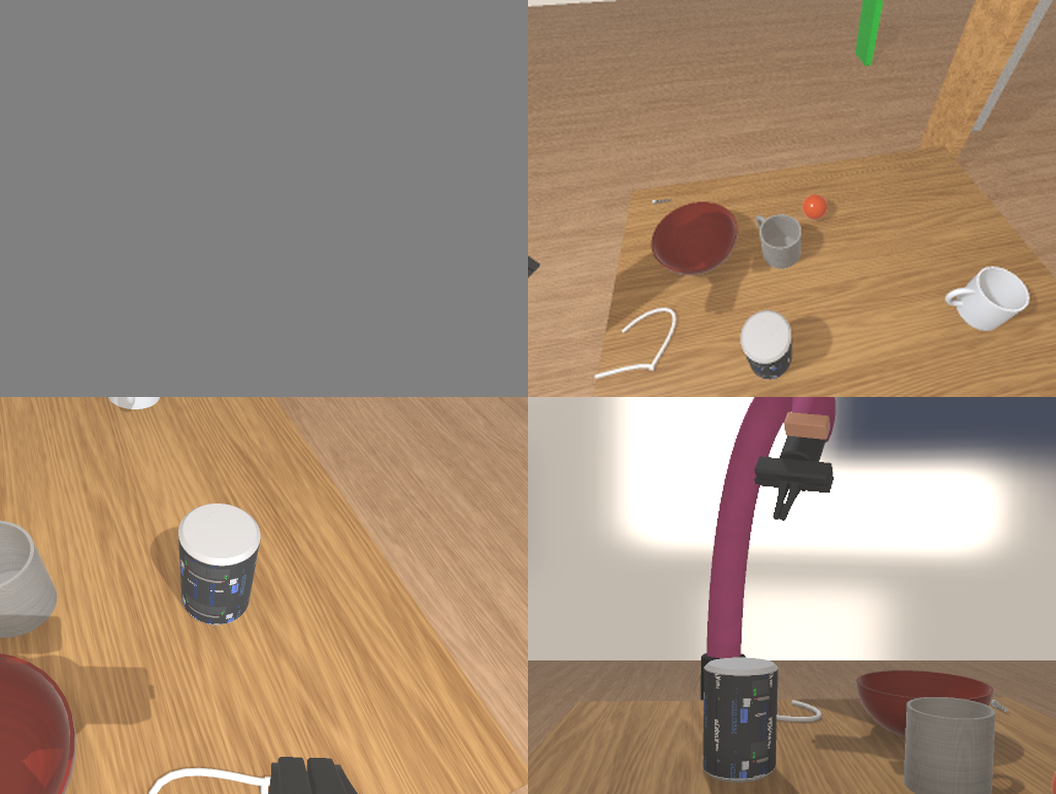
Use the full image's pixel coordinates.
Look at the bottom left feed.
Could you work out the distance between the can @ (217,561) and pixel (470,466) (cm)?
=> 181.9
What is the distance between pixel (189,747) and pixel (33,424), measured point to point (cm)?
=> 49.8
How far away from the viewer does the can @ (217,561) sit (cm)?
=> 36.8
distance from camera to pixel (33,424) (cm)?
=> 59.8
Report the depth value at pixel (189,747). Report lengths in cm.
=> 38.5
Would you say pixel (470,466) sits under 350 centimetres away from the camera?
=> Yes
how far away is pixel (256,515) from the camera in this shot
Report lengths in cm.
=> 55.5
whether pixel (508,561) is farther from the viewer than pixel (426,472)
=> No
